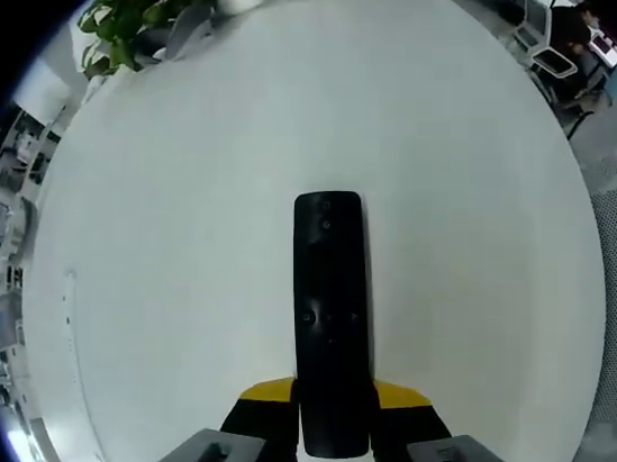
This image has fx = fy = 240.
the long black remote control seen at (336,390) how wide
Width-wise, the long black remote control seen at (336,390) comes in at 3.4 centimeters.
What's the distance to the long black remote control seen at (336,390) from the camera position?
Looking through the camera, the long black remote control seen at (336,390) is about 10.1 centimeters away.
